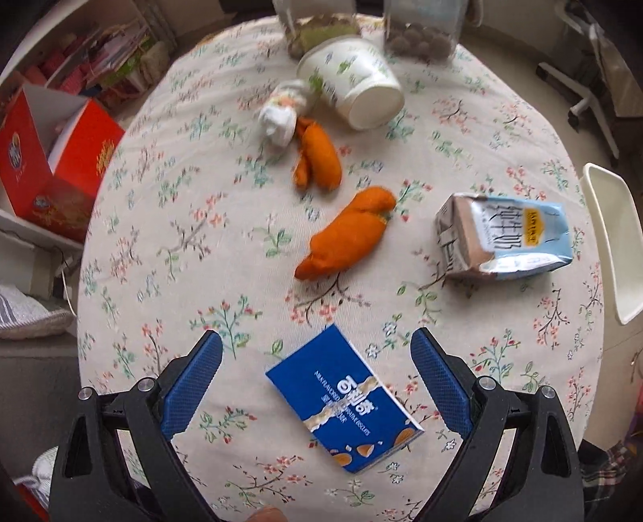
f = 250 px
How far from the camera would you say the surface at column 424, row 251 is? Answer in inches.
6.0 in
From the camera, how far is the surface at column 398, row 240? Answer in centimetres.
15.6 cm
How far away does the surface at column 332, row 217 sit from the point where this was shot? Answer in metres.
0.165 m
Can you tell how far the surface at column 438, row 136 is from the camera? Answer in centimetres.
17.0 cm
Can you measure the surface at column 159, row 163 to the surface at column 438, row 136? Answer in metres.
0.262 m
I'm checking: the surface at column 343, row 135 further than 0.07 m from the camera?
Yes
